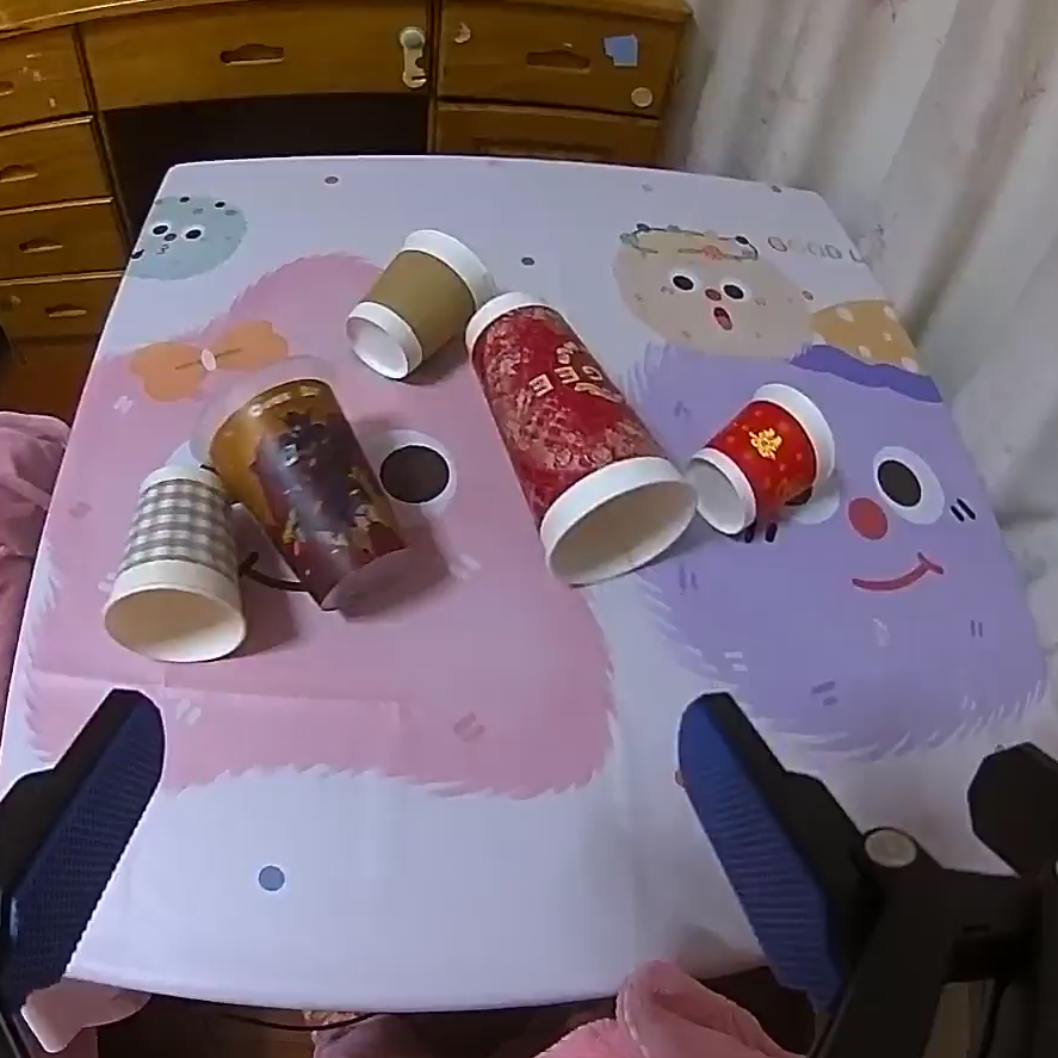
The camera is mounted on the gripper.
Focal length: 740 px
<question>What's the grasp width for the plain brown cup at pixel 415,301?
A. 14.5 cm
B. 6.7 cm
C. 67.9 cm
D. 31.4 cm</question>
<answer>B. 6.7 cm</answer>
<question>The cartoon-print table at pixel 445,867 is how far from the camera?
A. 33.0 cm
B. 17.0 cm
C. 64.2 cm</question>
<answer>A. 33.0 cm</answer>
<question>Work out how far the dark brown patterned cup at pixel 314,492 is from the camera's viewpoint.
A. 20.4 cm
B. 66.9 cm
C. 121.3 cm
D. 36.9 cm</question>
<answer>D. 36.9 cm</answer>
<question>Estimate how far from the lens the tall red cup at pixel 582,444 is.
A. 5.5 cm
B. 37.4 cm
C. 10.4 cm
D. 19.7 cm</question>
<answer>B. 37.4 cm</answer>
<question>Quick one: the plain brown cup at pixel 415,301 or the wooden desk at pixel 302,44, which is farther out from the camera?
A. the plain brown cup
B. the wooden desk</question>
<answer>B. the wooden desk</answer>
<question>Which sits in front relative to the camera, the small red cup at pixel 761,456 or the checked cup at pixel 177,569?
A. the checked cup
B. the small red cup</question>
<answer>A. the checked cup</answer>
